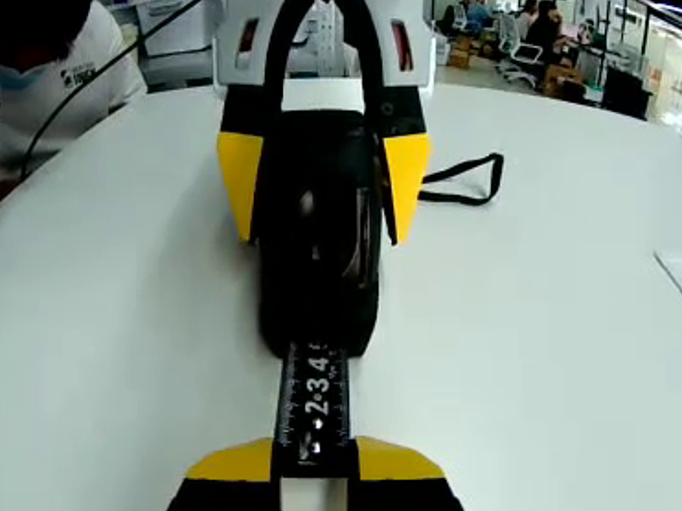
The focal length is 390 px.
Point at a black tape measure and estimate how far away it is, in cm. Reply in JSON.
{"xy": [309, 447], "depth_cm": 11.3}
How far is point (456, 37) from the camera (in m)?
4.35
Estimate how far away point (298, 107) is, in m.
0.44
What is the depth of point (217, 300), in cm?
18.4
